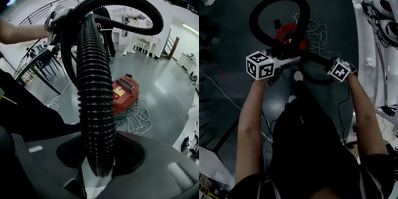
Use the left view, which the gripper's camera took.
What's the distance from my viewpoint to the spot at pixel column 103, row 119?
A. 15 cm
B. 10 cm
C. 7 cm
C
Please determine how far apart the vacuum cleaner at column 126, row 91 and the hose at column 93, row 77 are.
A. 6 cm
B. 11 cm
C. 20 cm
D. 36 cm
D
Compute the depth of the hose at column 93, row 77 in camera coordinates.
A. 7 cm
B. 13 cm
A
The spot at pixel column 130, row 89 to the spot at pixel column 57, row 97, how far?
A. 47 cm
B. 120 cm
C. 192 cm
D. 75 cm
B
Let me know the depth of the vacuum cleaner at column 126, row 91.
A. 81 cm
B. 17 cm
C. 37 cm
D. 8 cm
C
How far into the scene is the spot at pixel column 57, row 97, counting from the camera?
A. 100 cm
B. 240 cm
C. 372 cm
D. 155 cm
A
